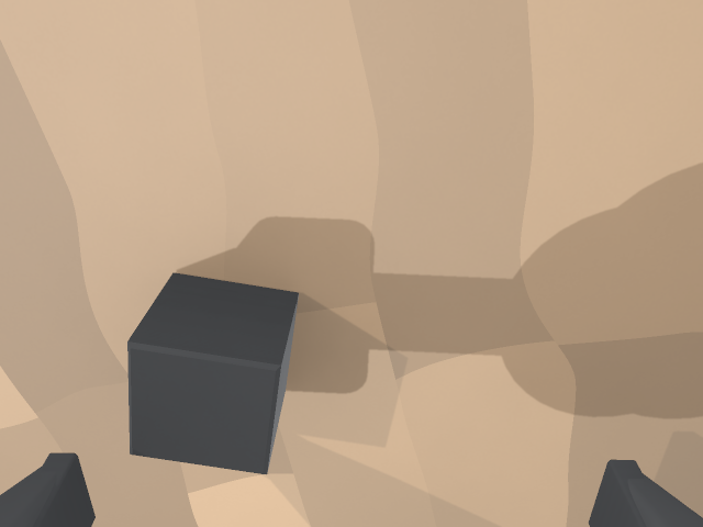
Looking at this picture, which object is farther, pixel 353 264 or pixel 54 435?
pixel 54 435

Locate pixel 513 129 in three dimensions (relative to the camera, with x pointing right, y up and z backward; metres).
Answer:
(0.034, 0.028, -0.123)

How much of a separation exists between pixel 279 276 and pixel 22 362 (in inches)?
2.99

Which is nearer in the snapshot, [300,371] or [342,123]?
[342,123]

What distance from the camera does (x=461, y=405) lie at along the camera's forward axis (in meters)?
0.157

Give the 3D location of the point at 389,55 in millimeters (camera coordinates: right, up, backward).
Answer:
(8, 41, -117)

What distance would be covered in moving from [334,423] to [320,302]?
3.9 cm

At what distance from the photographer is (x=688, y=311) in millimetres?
141

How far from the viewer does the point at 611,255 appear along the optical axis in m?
0.135

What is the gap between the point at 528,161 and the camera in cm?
12.6

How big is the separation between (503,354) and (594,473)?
51 mm

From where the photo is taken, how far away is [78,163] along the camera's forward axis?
0.428ft

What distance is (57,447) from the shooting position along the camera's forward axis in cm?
17.1

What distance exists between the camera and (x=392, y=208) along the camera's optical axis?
132mm

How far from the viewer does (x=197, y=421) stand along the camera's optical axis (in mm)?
123

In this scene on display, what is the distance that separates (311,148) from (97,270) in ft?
0.202
